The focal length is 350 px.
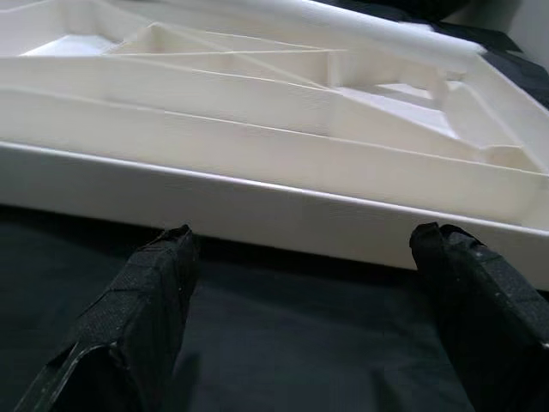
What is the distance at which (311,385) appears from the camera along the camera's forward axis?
0.396 ft

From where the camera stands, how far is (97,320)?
6.1 centimetres

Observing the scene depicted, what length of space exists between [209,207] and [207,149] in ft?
0.106

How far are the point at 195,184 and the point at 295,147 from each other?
0.155 ft

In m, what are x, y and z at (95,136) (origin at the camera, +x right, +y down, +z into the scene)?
(-0.081, -0.031, 0.154)

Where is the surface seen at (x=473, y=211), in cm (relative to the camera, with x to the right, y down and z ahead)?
(9.0, 0.3, 15.7)

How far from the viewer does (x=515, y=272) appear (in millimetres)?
72

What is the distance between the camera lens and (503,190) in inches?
6.02

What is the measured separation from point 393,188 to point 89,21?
348mm

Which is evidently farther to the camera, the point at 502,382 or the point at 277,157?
the point at 277,157

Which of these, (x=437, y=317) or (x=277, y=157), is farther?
(x=277, y=157)

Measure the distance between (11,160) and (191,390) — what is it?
0.356 feet

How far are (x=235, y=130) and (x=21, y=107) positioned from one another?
96mm

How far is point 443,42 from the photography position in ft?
0.996

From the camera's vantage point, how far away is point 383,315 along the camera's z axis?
14.7cm

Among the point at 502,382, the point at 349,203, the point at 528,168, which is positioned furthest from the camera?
the point at 528,168

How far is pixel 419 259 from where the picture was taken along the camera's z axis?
0.320ft

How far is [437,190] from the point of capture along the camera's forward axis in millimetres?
153

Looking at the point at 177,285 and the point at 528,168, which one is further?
the point at 528,168

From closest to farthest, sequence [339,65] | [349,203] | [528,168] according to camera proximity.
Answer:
[349,203] → [528,168] → [339,65]

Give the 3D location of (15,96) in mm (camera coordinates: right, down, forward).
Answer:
(-114, -47, 151)

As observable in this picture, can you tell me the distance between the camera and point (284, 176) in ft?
0.515

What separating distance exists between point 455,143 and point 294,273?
112mm
